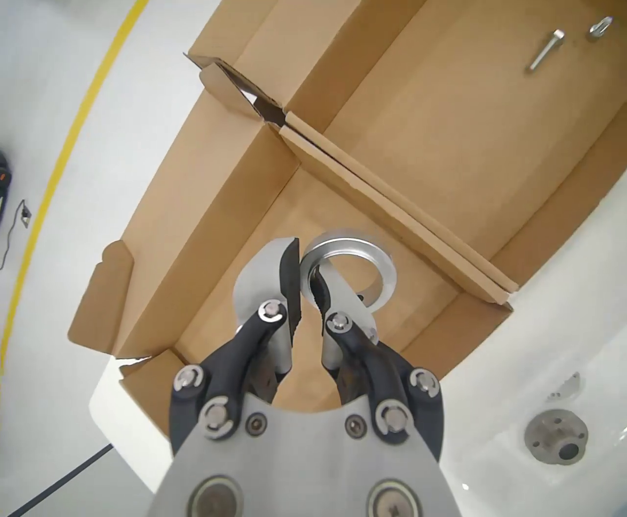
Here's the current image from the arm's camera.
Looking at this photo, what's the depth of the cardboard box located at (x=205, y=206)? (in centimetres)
21.3 centimetres
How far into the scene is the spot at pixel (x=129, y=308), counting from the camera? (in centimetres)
27.4 centimetres
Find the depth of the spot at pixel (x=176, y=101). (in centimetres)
107.9 centimetres
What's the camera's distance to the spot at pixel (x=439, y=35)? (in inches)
8.1 inches
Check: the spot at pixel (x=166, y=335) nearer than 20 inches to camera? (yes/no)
Yes
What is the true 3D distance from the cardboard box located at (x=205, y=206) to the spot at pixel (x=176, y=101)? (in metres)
1.245 metres
